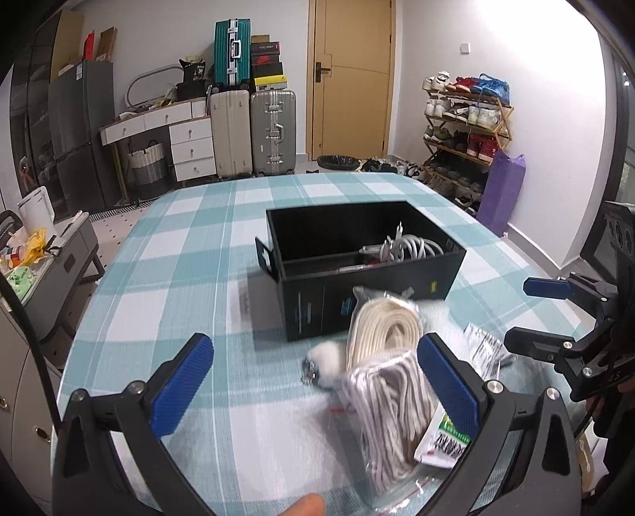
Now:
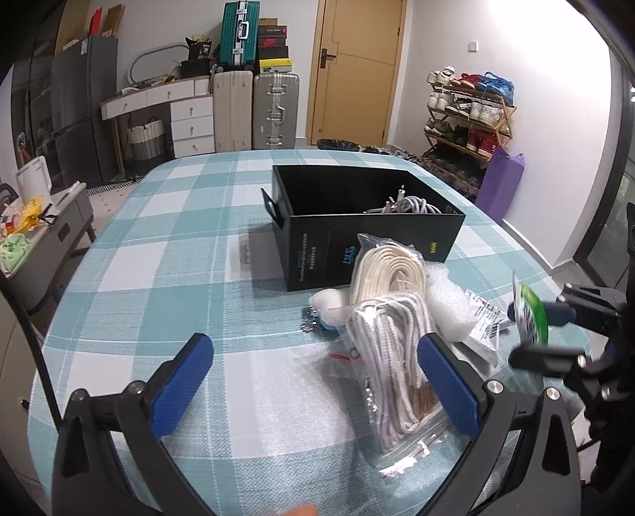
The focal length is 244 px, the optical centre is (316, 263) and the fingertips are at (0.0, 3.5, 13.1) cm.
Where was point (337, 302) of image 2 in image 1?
[334, 357]
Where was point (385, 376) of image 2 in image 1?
[378, 434]
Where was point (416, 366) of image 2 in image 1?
[409, 420]
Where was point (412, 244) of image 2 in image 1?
[410, 287]
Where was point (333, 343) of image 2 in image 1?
[332, 396]
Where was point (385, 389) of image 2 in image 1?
[379, 445]
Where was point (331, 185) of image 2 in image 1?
[327, 224]
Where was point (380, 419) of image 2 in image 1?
[375, 468]
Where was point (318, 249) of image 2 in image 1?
[313, 304]
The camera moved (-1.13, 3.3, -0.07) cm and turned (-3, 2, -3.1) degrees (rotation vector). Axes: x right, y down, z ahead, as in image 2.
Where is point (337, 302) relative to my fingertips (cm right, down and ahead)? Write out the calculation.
In image 1: (334, 357)
Lens distortion: too large to triangulate
Depth ≈ 17.7 cm
Right of the camera = (x − centre x) × depth / focal length = (337 − 316) × 17.7 / 244 = 1.5 cm
Down from the camera = (y − centre y) × depth / focal length = (302 − 263) × 17.7 / 244 = 2.8 cm
From the fingertips = (right, down, depth) − fingertips = (1.5, 2.8, 17.7) − (0.0, 3.5, 13.1) = (1.5, -0.7, 4.6) cm
If I closed now, would that point be between the fingertips? no
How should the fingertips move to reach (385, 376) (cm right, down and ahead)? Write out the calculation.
In image 1: (378, 434)
Lens distortion: too large to triangulate
Depth ≈ 11.9 cm
Right of the camera ≈ 3.8 cm
Down from the camera ≈ 6.1 cm
From the fingertips = (right, down, depth) − fingertips = (3.8, 6.1, 11.9) − (0.0, 3.5, 13.1) = (3.8, 2.6, -1.2) cm
If I closed now, would that point be between the fingertips? no
